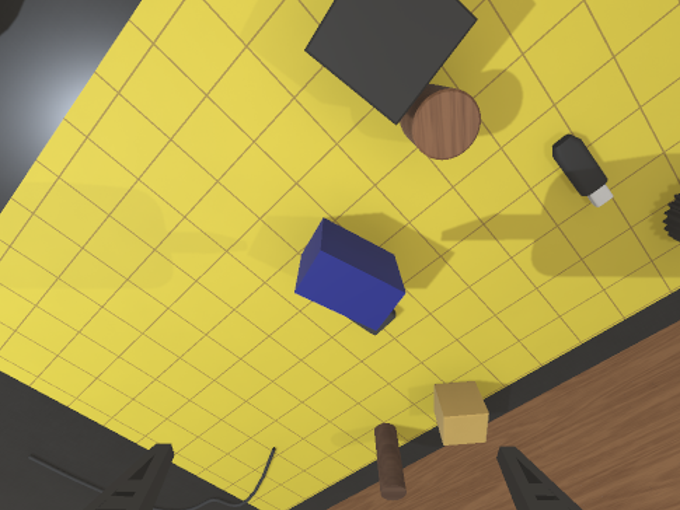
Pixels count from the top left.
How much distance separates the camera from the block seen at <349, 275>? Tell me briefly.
Its depth is about 199 millimetres.
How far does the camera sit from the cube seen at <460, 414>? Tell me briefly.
Approximately 274 millimetres.
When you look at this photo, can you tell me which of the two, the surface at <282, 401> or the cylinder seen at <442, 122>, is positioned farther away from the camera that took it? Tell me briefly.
The surface at <282, 401> is farther.
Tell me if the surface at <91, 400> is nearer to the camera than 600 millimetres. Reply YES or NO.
YES.
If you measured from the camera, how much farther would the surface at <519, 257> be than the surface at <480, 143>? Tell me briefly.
Close to 35 millimetres.
